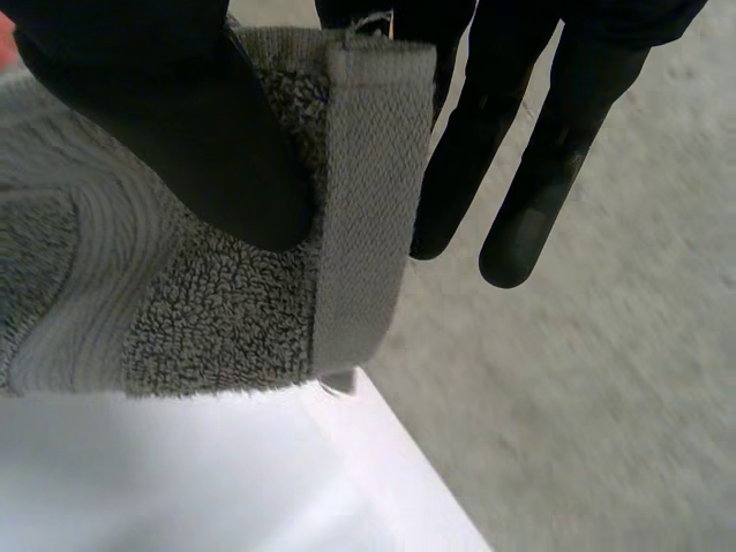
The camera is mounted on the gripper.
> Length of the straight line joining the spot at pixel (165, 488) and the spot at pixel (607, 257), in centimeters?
Approx. 54.6 cm
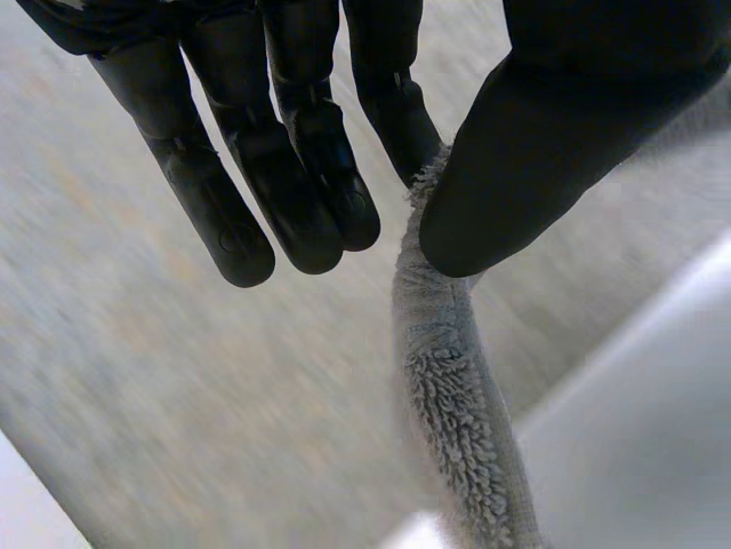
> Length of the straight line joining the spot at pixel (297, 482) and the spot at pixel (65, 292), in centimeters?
Approx. 36.4 cm
